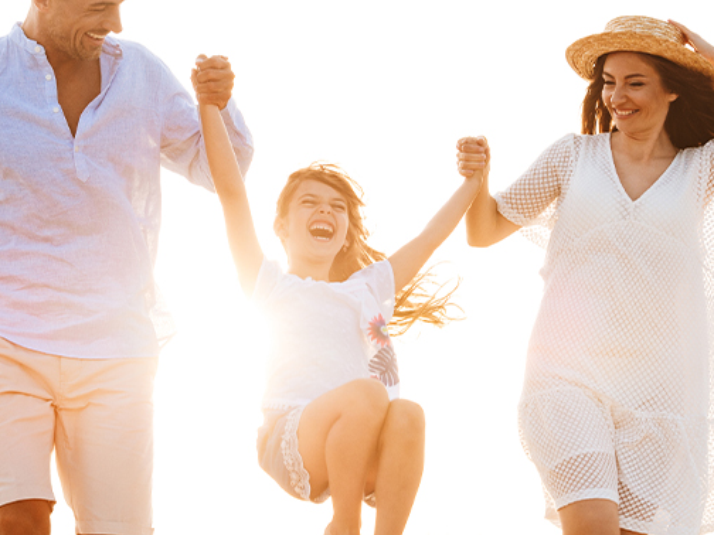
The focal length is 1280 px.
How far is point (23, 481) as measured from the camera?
384 centimetres

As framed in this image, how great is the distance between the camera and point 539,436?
14.1 feet

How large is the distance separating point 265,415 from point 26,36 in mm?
1518

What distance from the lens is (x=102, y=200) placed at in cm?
399

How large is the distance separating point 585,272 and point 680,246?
340 millimetres

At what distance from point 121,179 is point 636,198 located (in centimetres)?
180

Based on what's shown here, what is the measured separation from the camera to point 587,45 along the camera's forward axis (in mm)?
4746

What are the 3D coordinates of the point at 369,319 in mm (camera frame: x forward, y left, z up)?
(4601, -44, -187)

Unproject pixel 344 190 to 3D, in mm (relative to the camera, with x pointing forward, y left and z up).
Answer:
(4847, 45, 291)

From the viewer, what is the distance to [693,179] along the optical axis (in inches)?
178

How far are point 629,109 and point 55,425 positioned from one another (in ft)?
7.42

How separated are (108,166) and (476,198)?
145 cm

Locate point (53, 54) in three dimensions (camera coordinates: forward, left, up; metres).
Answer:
(4.18, 0.99, 0.69)

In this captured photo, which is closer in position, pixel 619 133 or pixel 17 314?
pixel 17 314

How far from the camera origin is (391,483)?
13.3 ft

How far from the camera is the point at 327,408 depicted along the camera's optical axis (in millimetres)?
4115

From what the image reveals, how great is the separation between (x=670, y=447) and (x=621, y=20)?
5.04ft

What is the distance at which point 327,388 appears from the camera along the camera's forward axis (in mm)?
4465

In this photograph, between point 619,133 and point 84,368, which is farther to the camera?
point 619,133

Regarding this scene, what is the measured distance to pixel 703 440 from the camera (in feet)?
14.6
